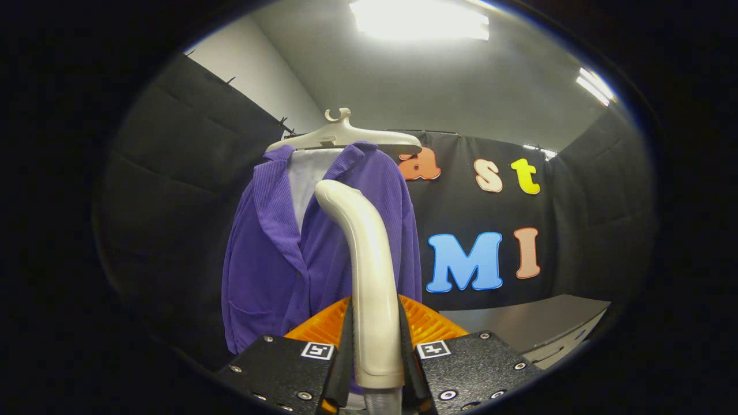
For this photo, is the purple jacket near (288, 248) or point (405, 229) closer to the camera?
the purple jacket near (288, 248)
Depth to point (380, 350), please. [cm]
Approximately 8.2 cm.
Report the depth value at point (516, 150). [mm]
Somewhere near 896 mm.
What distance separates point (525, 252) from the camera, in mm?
The camera is 691 mm from point (525, 252).
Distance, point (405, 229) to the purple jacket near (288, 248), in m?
About 0.182 m, straight-line.
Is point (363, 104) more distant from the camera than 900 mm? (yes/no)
Yes.
